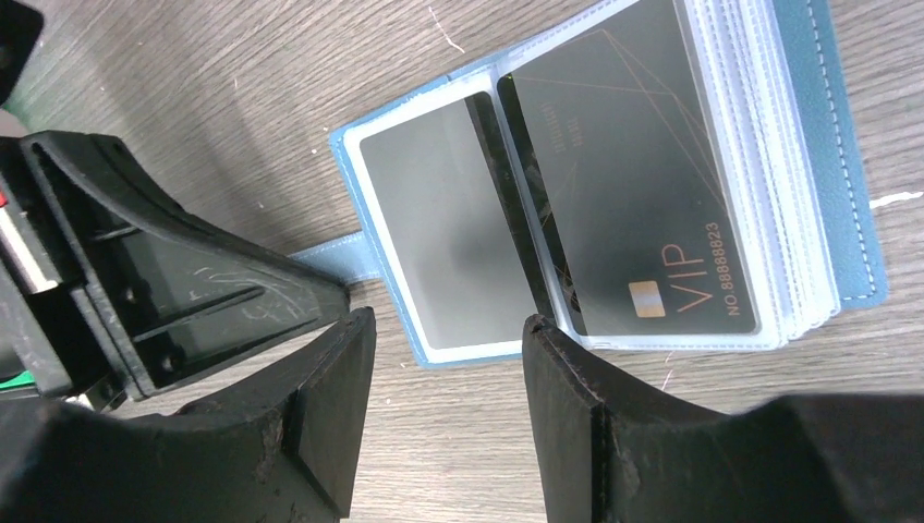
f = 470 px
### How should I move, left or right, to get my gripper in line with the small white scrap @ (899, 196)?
right

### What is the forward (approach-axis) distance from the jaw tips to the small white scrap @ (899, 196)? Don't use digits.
one centimetre

